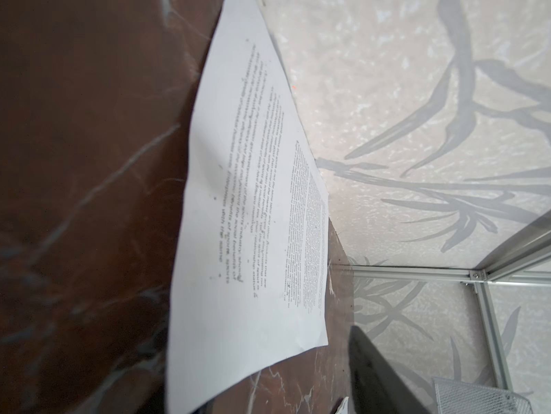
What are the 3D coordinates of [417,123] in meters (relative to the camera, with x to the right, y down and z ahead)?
(0.153, -0.083, 0.243)

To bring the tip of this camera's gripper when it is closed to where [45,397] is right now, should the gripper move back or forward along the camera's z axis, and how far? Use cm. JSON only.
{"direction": "back", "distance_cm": 4.1}

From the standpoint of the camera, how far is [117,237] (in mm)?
69

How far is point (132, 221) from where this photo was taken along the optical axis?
74 millimetres

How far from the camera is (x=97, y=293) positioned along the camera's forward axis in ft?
0.208

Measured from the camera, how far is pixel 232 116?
0.127 metres

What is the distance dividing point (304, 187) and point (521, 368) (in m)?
0.809

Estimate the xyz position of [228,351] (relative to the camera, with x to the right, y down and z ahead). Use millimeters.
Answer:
(-23, 66, 114)

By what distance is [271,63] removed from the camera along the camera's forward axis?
18.0 centimetres

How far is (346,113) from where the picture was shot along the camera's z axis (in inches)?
9.46

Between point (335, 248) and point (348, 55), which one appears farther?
point (335, 248)

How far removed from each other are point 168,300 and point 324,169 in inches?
11.02

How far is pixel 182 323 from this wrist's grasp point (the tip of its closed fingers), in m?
0.039

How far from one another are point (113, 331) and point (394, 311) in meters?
0.844

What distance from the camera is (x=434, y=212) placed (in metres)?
0.414

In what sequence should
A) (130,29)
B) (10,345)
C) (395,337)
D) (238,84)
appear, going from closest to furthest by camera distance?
1. (10,345)
2. (130,29)
3. (238,84)
4. (395,337)

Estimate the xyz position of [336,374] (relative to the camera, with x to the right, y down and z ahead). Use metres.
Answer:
(0.102, 0.261, 0.384)

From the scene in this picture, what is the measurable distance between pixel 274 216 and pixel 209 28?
0.368 feet

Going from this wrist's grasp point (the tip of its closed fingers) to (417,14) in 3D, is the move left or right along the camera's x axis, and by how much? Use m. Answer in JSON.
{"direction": "right", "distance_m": 0.098}

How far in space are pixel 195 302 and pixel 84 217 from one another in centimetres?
5.0

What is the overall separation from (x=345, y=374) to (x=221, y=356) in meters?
0.497

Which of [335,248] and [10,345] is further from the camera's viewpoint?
[335,248]

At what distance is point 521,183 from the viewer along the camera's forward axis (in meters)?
0.313

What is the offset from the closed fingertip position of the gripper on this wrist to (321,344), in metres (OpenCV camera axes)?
(0.056, 0.113, 0.200)

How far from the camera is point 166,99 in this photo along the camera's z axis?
0.287 feet

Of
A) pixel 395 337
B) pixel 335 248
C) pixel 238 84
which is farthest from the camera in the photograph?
pixel 395 337
